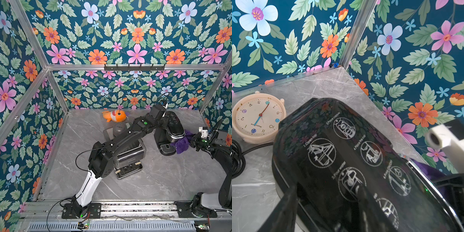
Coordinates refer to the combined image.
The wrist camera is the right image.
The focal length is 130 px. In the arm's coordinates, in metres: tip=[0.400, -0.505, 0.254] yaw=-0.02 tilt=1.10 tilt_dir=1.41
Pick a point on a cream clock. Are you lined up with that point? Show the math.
Cream clock: pixel (258, 118)
Going straight down, the gripper lands at: (329, 190)
Gap right in the picture: about -0.126 m
Gap up in the picture: about 0.168 m
Picture right, in the arm's axes = (cos(yaw), sin(yaw)) = (cos(-0.02), sin(-0.02)) = (1.000, -0.020)
Picture up, in the arm's axes = (-sin(yaw), cos(yaw)) = (0.020, 1.000)
Move = gap right * picture right + gap up * picture up = -0.126 * (1.000, -0.020) + 0.168 * (0.020, 1.000) = (-0.123, 0.171) m
New position = tip + move = (0.400, -0.505) + (-0.123, 0.171) = (0.277, -0.334) m
Distance to move = sqrt((-0.123)^2 + 0.171^2) = 0.211 m
Lined up (within 0.02 m)? 0.211 >= 0.02, so no
